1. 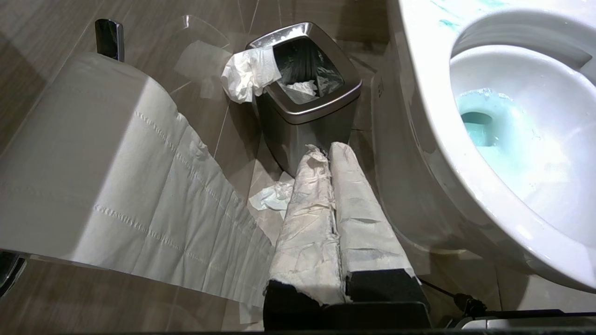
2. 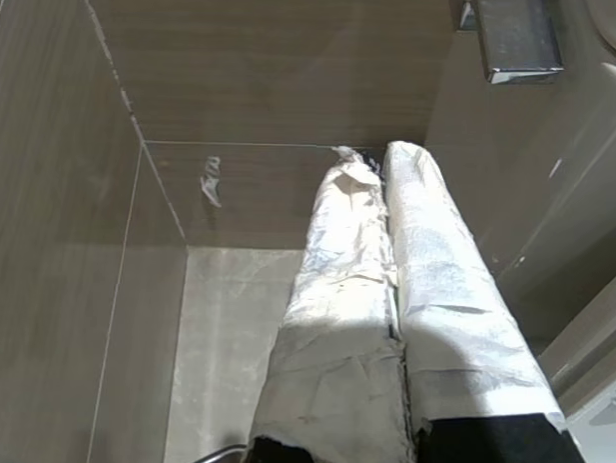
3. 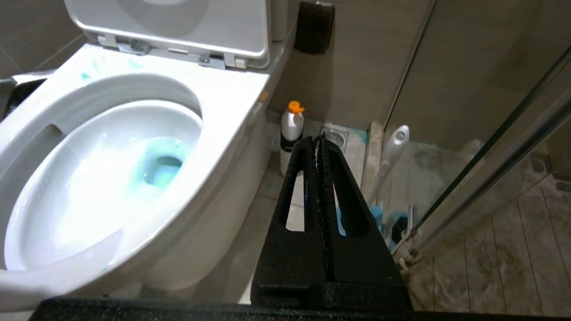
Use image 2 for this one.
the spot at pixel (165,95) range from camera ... 603 millimeters
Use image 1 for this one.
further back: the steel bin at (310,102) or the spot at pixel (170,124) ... the steel bin at (310,102)
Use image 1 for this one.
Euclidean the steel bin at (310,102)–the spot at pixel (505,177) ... 366 millimeters
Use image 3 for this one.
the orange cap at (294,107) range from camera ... 700 millimeters
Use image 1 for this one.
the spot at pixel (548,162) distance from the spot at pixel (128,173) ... 623 millimeters
